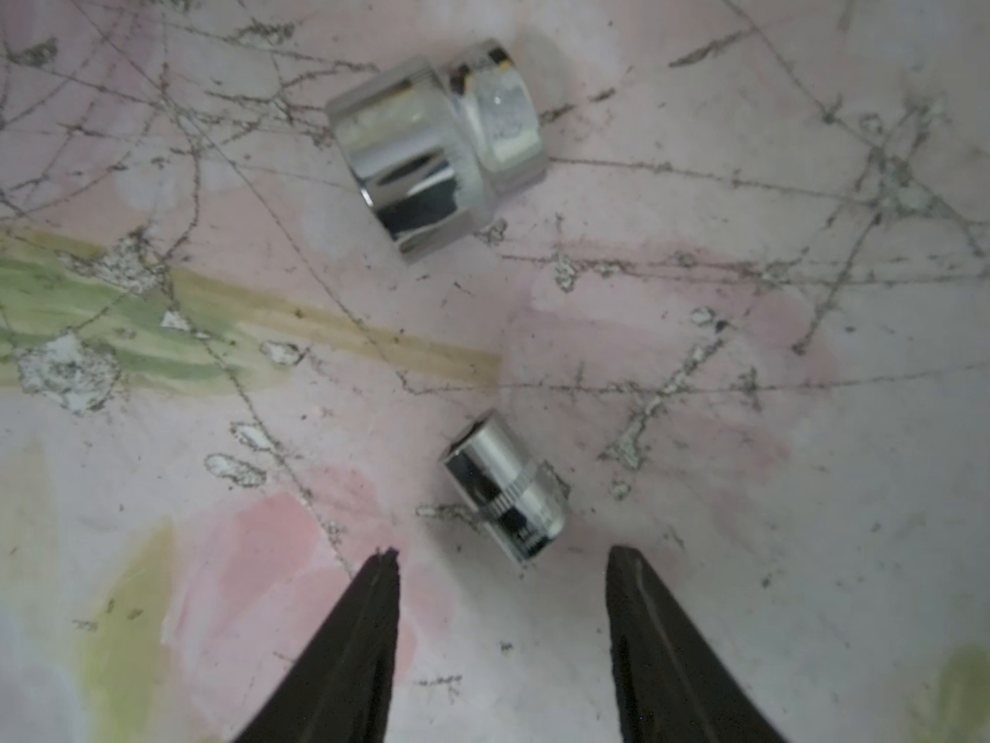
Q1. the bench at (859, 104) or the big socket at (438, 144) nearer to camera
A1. the big socket

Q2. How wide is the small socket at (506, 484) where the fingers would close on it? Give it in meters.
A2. 0.016 meters

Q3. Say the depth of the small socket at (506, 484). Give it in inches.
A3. 3.8 inches

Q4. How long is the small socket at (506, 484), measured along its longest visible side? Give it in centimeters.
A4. 2.7 centimeters

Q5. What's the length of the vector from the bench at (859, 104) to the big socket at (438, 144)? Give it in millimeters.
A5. 89 millimeters

